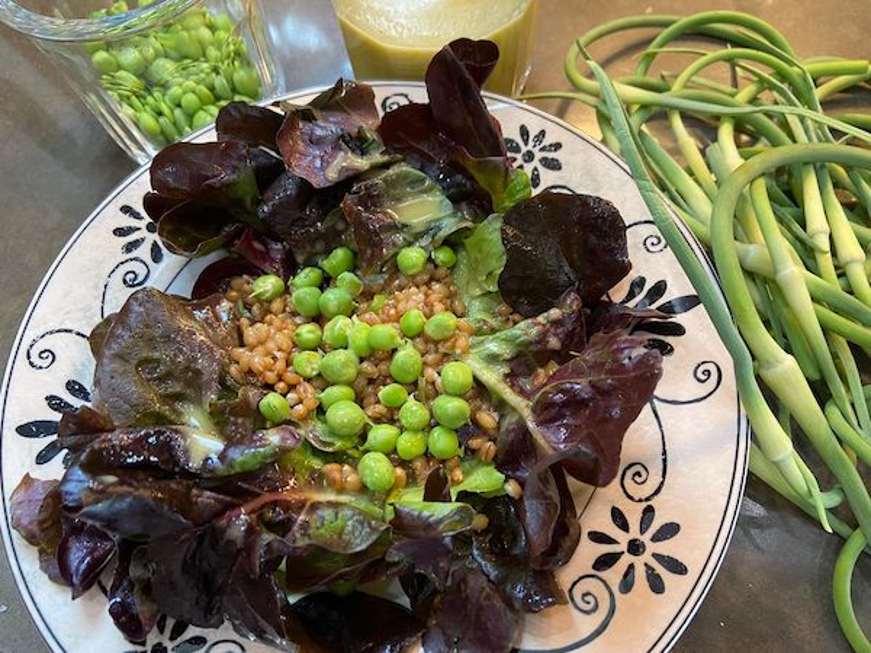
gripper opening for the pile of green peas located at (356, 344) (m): 0.069
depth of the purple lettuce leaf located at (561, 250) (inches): 15.5
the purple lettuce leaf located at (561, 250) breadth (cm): 4.4
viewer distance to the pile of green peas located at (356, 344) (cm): 40.0
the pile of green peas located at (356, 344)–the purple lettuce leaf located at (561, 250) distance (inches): 2.9
